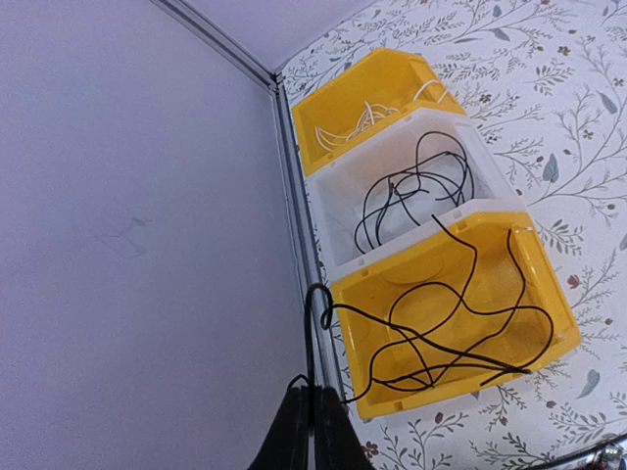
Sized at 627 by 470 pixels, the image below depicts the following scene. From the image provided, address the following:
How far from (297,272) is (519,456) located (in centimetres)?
36.3

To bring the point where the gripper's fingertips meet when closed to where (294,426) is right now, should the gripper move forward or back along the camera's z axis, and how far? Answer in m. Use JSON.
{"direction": "back", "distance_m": 0.024}

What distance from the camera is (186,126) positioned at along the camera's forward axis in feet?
1.333

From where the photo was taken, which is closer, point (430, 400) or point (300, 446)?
point (300, 446)

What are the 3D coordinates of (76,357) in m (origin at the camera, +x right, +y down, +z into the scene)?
(-0.172, 0.094, 0.192)

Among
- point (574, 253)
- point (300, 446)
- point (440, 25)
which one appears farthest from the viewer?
point (440, 25)

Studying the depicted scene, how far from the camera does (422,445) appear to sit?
0.846 ft

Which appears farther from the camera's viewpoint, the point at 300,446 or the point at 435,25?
the point at 435,25

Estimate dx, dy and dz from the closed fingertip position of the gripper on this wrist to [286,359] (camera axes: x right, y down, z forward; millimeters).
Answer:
(-29, 103, 286)

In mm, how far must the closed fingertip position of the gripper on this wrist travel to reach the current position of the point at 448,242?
184

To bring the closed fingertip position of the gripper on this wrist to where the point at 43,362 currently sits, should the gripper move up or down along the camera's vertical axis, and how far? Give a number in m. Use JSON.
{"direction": "down", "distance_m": 0.040}

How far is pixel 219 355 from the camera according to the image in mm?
307

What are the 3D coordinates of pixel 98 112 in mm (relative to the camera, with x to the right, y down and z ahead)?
(-225, -125, 290)

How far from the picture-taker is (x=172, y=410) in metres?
0.237

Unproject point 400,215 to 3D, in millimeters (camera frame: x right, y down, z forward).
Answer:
(96, -15, 349)

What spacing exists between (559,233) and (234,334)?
13.27 inches

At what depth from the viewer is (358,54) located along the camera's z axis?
0.487m

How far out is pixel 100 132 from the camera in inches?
11.26

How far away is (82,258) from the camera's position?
0.229m

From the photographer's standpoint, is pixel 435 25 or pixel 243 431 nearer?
pixel 243 431

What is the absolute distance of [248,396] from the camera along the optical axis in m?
0.310

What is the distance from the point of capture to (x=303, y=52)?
58.4 cm

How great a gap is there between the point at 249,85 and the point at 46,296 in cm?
53.8

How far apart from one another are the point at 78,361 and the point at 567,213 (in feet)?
1.398

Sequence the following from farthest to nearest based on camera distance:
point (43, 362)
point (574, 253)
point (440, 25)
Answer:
point (440, 25) > point (574, 253) > point (43, 362)

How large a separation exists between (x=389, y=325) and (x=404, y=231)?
9.9 centimetres

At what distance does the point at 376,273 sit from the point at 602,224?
21.7 cm
